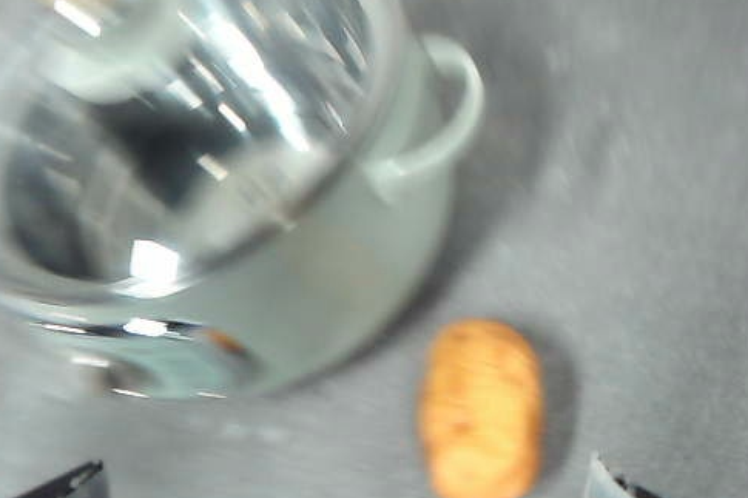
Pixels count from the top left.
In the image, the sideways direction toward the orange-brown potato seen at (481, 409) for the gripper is right.
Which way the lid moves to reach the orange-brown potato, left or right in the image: right.
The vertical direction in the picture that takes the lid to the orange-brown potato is down.
